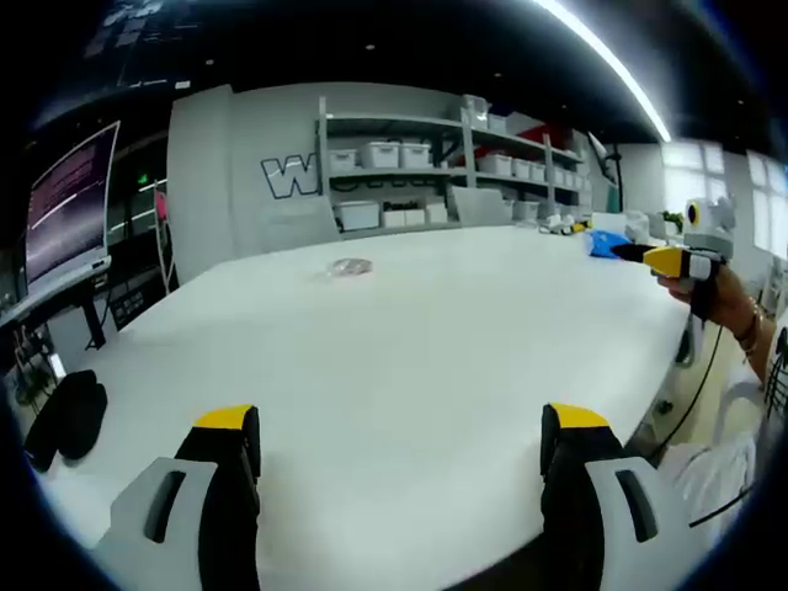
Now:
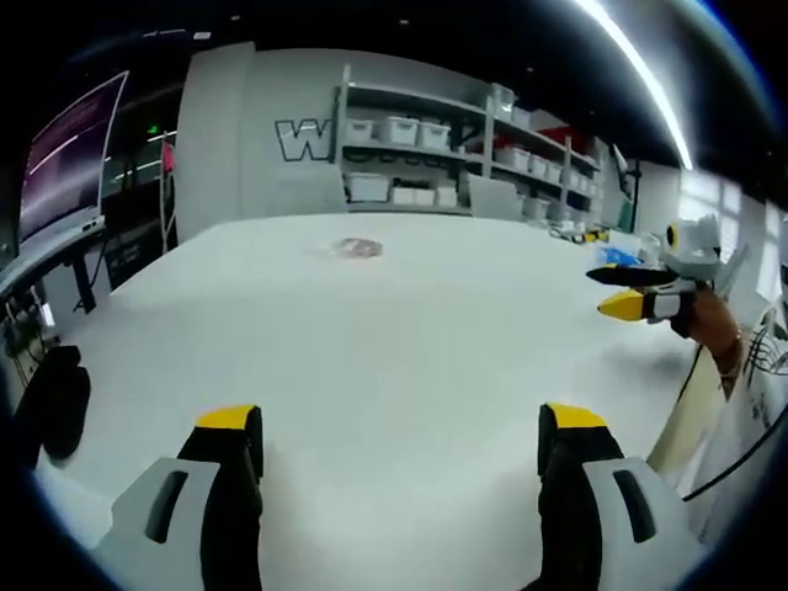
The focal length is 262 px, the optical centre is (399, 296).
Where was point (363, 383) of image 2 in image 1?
[353, 372]
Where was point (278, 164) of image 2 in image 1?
[269, 202]
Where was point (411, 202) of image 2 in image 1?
[403, 224]
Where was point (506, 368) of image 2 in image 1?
[492, 346]
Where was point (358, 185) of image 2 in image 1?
[349, 214]
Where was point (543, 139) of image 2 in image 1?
[522, 142]
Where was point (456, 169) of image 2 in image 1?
[442, 185]
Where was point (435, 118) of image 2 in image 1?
[414, 138]
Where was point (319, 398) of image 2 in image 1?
[312, 388]
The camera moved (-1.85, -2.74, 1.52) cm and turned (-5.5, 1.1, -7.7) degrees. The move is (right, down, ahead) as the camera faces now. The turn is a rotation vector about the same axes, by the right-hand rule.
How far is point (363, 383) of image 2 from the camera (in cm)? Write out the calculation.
Match in image 1: (353, 372)
Lens distortion: small
Corrected for the turn = (353, 372) rotated by (5.5, -1.1, 7.7) degrees = (341, 339)
Shift in y = 339 - 383 = -44 px
Pixels from centre = 339 - 296 = 43 px
Depth = (focal length × move down - pixels from centre × move ahead) / shift = (262 × (-2.74) - 43 × 1.52) / (-44) = (-717.88 - 65.36) / (-44) = -783.24 / (-44) = 17.8 cm
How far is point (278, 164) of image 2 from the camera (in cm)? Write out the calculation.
Match in image 1: (269, 202)
Lens distortion: too large to triangulate
Depth by eye ≈ 223.6 cm
